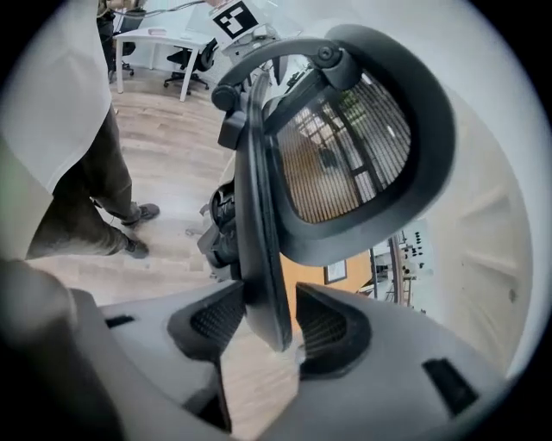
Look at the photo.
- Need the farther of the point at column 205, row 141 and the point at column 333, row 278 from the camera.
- The point at column 205, row 141.
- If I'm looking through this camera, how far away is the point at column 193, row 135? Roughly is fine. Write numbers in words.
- Forty-six inches.
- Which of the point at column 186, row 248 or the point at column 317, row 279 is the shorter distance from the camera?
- The point at column 317, row 279.
